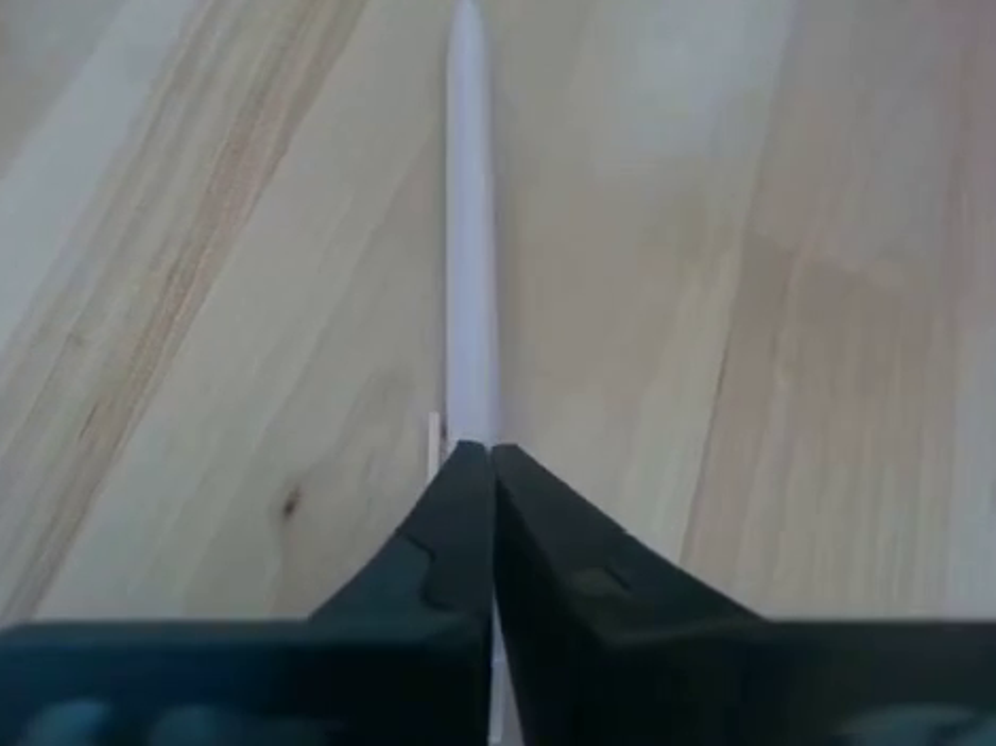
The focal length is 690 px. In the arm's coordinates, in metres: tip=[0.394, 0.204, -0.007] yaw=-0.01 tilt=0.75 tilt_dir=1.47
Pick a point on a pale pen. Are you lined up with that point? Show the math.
Pale pen: at (468, 241)
Where the gripper would land if lowered straight down: (492, 487)
Error right in the picture ≈ -0.003 m
Error up in the picture ≈ 0.043 m
Picture right, in the arm's axes = (cos(yaw), sin(yaw)) = (cos(-0.01), sin(-0.01)) = (1.000, -0.010)
Picture up, in the arm's axes = (-sin(yaw), cos(yaw)) = (0.010, 1.000)
Move = error right × picture right + error up × picture up = -0.003 × (1.000, -0.010) + 0.043 × (0.010, 1.000) = (-0.003, 0.043) m
New position = tip + move = (0.394, 0.204) + (-0.003, 0.043) = (0.391, 0.247) m
Distance to move = √((-0.003)² + 0.043²) = 0.043 m
Lined up (within 0.02 m)? 0.043 ≥ 0.02, so no
